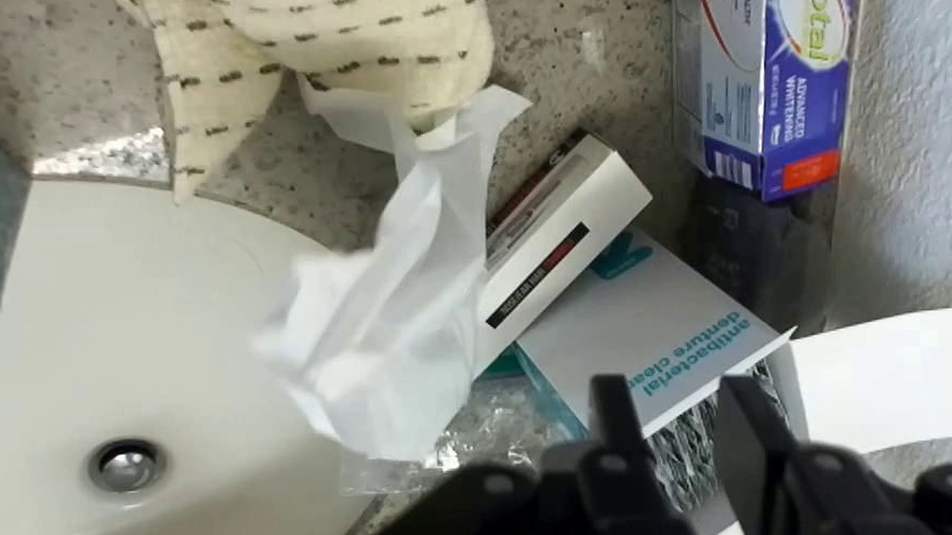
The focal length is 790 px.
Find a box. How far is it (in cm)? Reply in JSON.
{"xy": [765, 1], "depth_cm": 35.1}
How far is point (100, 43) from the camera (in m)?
0.331
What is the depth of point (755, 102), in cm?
38.0
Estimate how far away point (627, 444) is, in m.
0.136
